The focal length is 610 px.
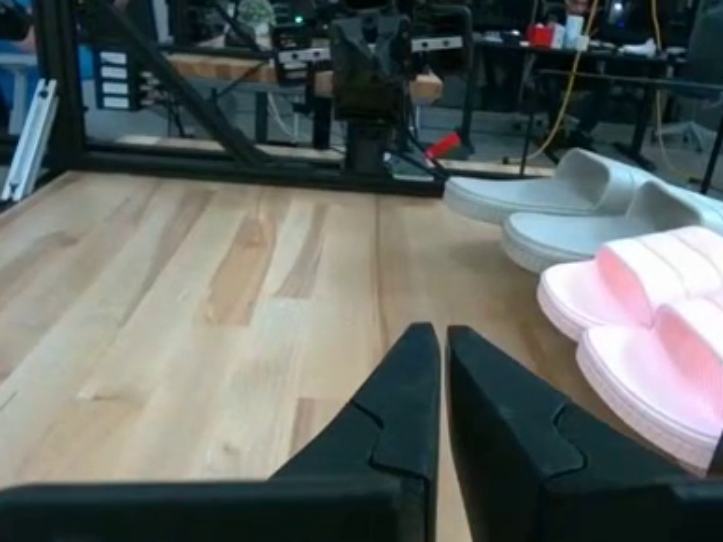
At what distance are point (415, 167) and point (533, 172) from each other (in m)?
0.19

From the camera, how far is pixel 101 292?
486 millimetres

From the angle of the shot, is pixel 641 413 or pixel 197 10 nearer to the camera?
pixel 641 413

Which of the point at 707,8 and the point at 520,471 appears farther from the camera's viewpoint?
the point at 707,8

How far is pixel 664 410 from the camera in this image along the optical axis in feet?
0.91

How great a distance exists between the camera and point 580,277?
0.40 metres

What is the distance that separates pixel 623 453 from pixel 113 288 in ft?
1.59

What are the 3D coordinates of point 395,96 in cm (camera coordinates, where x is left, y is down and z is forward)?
(-4.0, -20.4, 70.1)

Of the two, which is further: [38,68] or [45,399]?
[38,68]

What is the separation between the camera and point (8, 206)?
0.63m

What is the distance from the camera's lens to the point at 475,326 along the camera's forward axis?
0.48m

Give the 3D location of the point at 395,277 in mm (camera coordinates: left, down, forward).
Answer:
(-31, 5, 546)

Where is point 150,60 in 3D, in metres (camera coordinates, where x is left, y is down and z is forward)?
(0.241, -0.241, 0.700)

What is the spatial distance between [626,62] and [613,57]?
0.21 m

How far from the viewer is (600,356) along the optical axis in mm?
320

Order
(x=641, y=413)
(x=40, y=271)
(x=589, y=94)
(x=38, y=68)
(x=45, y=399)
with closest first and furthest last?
(x=641, y=413)
(x=45, y=399)
(x=40, y=271)
(x=38, y=68)
(x=589, y=94)

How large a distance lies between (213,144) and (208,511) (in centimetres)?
85.4

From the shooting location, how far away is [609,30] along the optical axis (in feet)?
13.25

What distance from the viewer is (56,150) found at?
0.73 meters

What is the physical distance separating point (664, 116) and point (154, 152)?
4728mm

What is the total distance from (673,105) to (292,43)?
4.79 m

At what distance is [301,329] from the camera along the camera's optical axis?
45.7 centimetres

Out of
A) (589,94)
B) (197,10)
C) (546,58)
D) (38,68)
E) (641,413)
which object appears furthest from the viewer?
(589,94)
